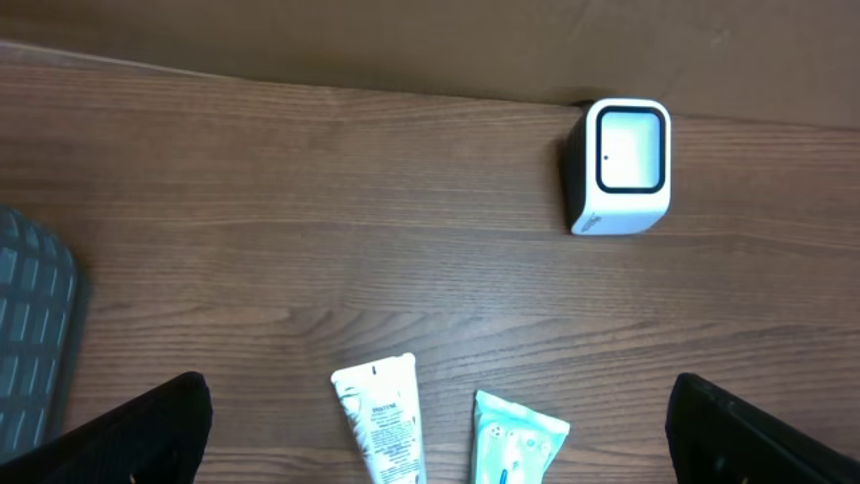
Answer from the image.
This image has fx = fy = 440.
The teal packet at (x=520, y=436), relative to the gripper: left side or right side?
right
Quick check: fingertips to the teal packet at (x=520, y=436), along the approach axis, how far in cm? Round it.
20 cm
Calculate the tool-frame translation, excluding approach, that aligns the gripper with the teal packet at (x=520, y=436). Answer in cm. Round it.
right: 8 cm, down: 25 cm
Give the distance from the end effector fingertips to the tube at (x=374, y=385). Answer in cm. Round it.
31 cm
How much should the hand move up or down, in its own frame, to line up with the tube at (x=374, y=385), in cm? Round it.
down: 21 cm
